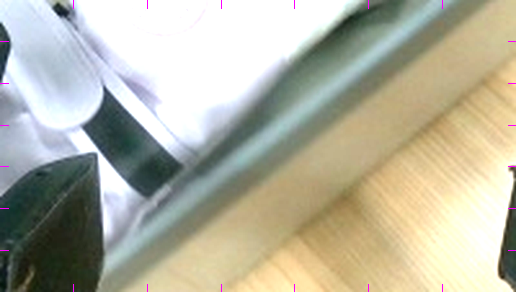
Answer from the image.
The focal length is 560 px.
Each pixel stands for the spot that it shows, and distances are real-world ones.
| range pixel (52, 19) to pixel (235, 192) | 4.0 inches |
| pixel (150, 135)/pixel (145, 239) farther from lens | Pixel (150, 135) |
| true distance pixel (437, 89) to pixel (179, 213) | 4.4 inches |
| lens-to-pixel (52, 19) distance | 7.8 inches |
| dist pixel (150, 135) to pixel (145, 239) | 1.7 inches |
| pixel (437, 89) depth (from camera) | 8.0 inches |
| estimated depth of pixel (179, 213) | 5.6 inches |
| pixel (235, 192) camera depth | 5.8 inches |
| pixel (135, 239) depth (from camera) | 5.5 inches |
